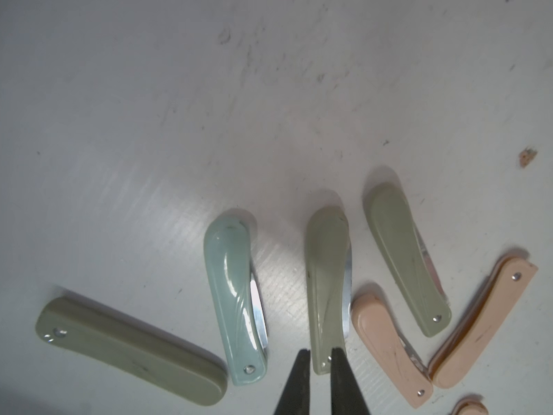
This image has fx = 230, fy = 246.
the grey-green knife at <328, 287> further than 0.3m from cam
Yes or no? no
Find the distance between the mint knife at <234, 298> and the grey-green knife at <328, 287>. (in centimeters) ~5.1cm
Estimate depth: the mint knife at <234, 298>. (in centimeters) ~12.8cm
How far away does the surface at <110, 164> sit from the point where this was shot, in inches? ~4.6in
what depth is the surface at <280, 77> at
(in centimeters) ~10.8cm
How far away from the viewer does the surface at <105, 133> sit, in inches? ~4.5in
